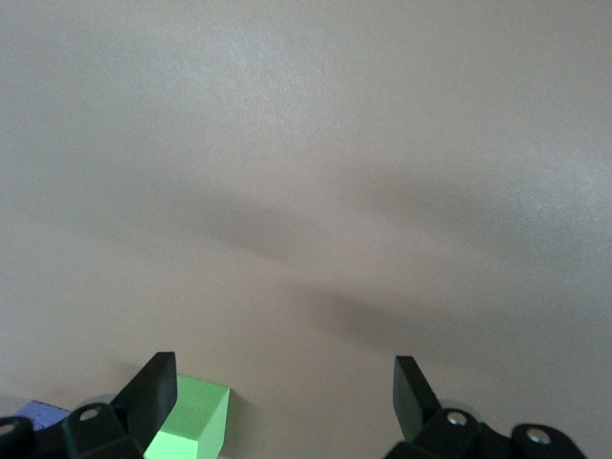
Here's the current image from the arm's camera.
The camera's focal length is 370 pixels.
<question>How long is a straight line from the fingertips to the purple block at x=43, y=415? Use cm.</question>
<answer>About 30.6 centimetres from the purple block at x=43, y=415.</answer>
<question>The green block at x=192, y=434, left of the hand or right of it?</question>
<answer>Left.</answer>
<question>Up or down relative to the camera picture to get the arm pointing at the green block at x=192, y=434?</question>
<answer>Move down in the image.</answer>
